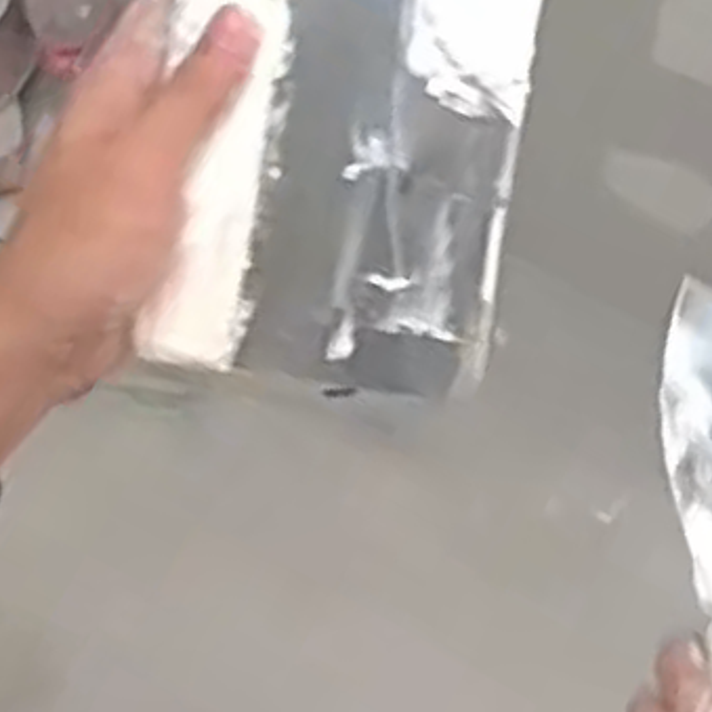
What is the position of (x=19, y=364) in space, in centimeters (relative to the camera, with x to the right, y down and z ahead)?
(-10.7, 0.1, 46.8)

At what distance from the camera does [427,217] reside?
1.558 ft

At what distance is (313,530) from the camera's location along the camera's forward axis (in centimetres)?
162.7

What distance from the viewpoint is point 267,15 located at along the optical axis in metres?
0.46

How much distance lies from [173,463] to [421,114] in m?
1.17

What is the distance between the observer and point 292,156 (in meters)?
0.48

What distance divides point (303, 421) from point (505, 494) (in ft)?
0.81

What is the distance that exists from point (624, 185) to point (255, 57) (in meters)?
1.13

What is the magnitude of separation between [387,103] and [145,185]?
84 mm

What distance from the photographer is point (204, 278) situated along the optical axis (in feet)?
1.57

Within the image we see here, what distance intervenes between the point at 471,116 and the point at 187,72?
0.10 m

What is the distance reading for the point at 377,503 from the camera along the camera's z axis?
64.92 inches

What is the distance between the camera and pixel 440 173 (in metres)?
0.47

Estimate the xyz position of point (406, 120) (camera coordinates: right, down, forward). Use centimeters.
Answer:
(1.7, -7.9, 47.0)

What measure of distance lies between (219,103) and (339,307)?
80 mm

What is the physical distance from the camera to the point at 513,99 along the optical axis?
0.46 meters

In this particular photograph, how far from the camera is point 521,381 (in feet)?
5.40

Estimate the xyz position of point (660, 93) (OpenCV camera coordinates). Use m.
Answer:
(0.326, -0.279, 1.477)
